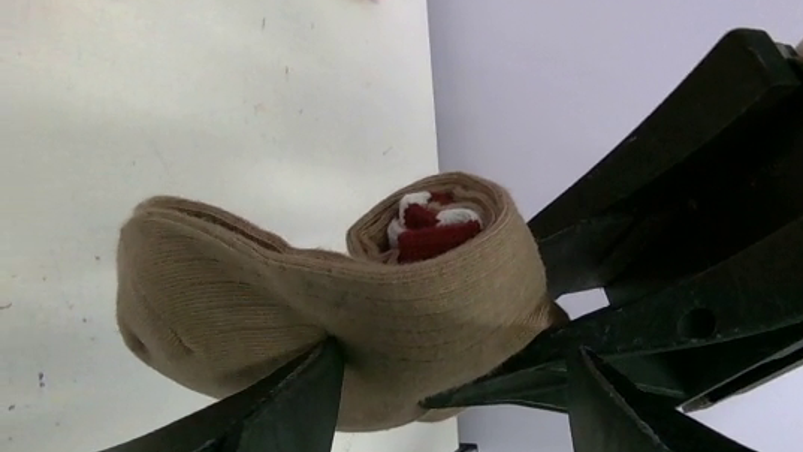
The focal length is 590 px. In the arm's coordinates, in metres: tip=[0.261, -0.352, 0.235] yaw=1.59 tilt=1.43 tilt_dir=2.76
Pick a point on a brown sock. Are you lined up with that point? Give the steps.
Brown sock: pixel (220, 301)
Where the gripper would land if lowered straight down: (453, 356)
Error right in the image ≈ -0.039 m
Error up in the image ≈ 0.008 m
Image right, in the arm's axes = (cos(yaw), sin(yaw)) = (cos(1.59), sin(1.59)) = (-0.019, 1.000)
Image up, in the arm's axes = (-sin(yaw), cos(yaw)) = (-1.000, -0.019)
Move = error right × image right + error up × image up = -0.039 × (-0.019, 1.000) + 0.008 × (-1.000, -0.019) = (-0.007, -0.039) m
Goal = tip + move = (0.261, -0.352) + (-0.007, -0.039) = (0.254, -0.391) m
Length of the move = √((-0.007)² + (-0.039)²) = 0.040 m
Lined up (within 0.02 m)? 0.040 ≥ 0.02, so no
